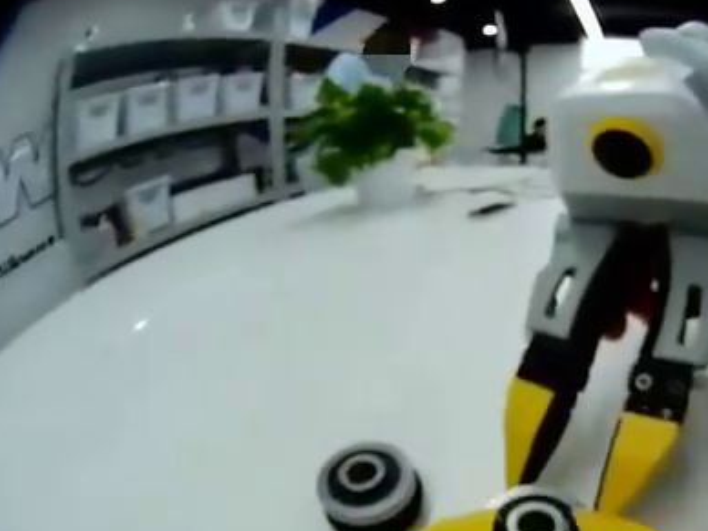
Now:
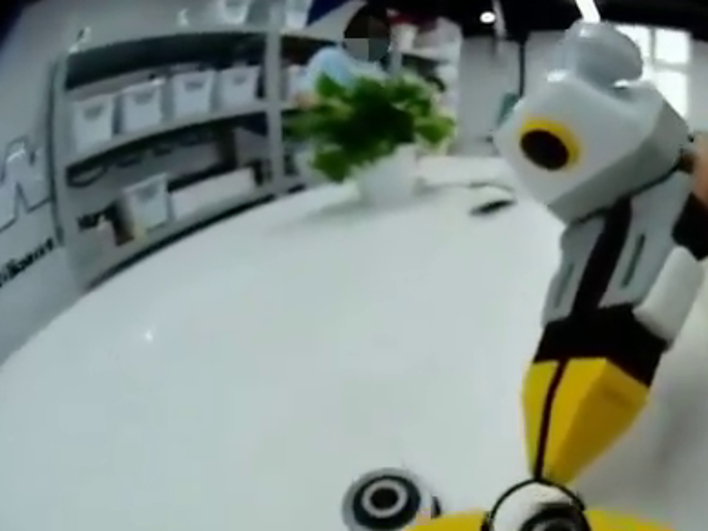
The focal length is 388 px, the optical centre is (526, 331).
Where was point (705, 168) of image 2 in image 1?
moved
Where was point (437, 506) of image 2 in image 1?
[417, 480]
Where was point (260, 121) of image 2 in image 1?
[262, 128]
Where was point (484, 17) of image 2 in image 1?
[486, 29]
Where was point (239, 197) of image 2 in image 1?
[241, 202]
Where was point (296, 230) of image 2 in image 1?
[295, 231]
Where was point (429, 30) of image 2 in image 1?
[431, 41]
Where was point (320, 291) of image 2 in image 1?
[315, 284]
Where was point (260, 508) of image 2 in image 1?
[236, 486]
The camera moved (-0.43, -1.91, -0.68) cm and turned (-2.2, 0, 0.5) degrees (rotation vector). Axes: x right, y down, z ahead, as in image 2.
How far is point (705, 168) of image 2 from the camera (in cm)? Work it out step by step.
Same point in image 1: it moved, so can't triangulate
Depth by eye ≈ 18.0 cm
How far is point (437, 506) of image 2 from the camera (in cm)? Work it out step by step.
Same point in image 1: (417, 480)
Lens distortion: too large to triangulate
Depth by eye ≈ 15.7 cm
